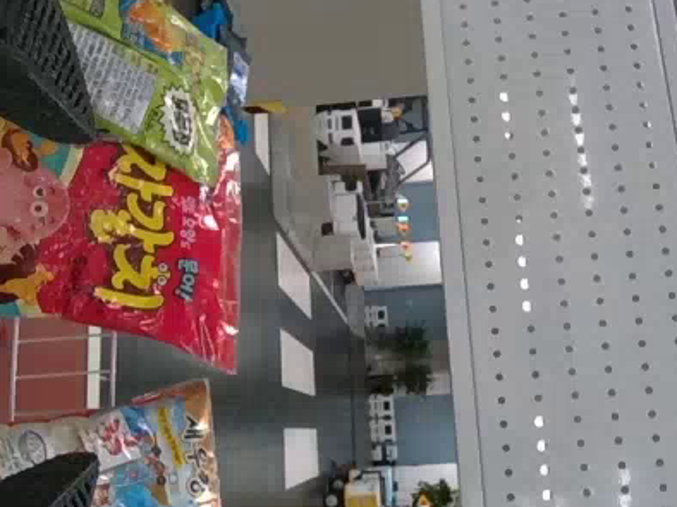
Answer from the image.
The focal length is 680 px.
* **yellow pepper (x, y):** not in view
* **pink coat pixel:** no pink coat in this image
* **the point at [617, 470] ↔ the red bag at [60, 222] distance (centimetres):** 39
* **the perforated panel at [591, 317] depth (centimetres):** 46
